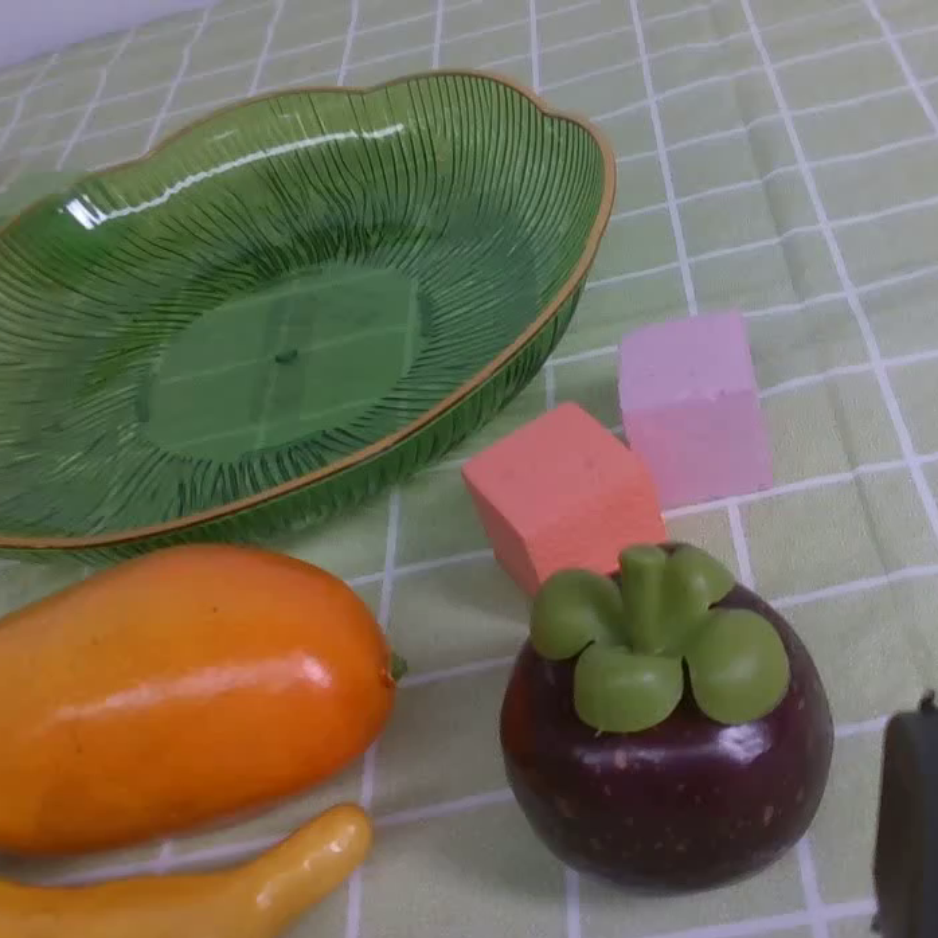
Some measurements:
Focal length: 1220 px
Query: width check, the mangosteen vs 10 cm: is it wider
Result: Nope
